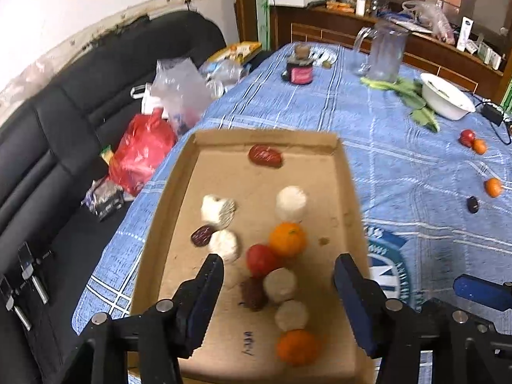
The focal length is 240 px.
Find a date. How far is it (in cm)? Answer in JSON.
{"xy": [262, 155], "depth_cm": 29.8}
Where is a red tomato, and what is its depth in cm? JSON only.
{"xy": [262, 260], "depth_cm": 20.5}
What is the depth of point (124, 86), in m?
0.770
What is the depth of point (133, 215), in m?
0.262
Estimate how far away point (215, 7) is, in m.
1.143
